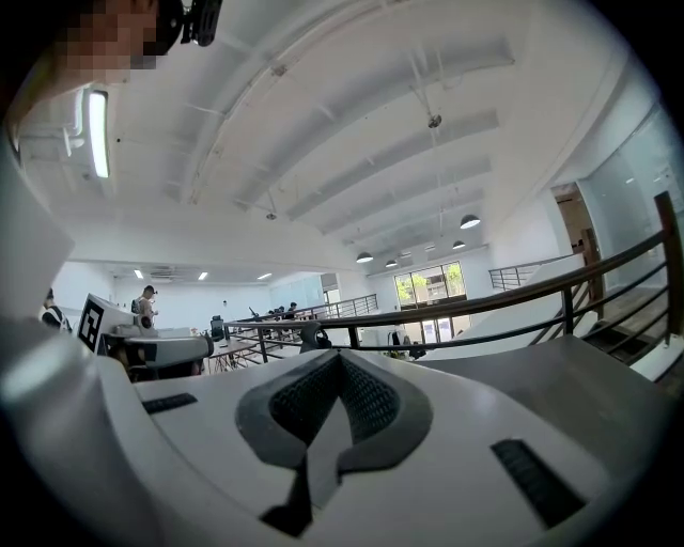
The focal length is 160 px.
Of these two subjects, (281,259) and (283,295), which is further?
(283,295)

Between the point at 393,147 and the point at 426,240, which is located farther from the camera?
the point at 426,240

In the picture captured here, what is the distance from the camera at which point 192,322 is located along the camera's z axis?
521.1 centimetres

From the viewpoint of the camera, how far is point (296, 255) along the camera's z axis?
189.26 inches

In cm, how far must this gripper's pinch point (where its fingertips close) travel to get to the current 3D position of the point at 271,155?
340.8

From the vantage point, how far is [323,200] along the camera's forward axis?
4.026 meters

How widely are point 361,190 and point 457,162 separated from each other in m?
2.627

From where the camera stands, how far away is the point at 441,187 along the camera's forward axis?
386.1 centimetres

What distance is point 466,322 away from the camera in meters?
7.149

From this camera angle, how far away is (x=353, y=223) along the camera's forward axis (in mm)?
5437

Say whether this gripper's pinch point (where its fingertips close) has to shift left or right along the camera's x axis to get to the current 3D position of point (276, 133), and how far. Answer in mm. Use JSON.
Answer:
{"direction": "left", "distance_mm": 1020}

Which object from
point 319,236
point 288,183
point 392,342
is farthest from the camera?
point 392,342

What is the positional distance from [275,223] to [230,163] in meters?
2.183

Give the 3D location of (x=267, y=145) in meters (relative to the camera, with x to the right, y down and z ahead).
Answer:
(-1.236, -2.159, 2.195)

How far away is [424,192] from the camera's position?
3993mm

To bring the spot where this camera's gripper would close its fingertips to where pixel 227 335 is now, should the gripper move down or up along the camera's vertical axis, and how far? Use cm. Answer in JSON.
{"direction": "down", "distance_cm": 121.7}

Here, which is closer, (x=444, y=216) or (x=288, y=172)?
(x=288, y=172)

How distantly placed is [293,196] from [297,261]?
74.55 inches

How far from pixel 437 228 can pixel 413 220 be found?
63.52 inches

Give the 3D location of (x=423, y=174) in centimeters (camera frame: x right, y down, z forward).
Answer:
(217.0, -254.3, 354.5)

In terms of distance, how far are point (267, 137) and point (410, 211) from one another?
487.8 centimetres

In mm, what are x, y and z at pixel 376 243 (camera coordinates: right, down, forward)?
(1672, -1345, 7228)

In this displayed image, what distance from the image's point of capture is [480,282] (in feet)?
18.879

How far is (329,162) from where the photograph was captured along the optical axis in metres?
3.007

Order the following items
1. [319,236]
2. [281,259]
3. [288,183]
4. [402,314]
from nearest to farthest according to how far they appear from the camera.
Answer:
[402,314]
[288,183]
[281,259]
[319,236]

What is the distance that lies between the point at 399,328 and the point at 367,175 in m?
7.674

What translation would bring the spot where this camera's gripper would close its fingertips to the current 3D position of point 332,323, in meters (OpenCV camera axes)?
(-0.048, 0.326, 1.060)
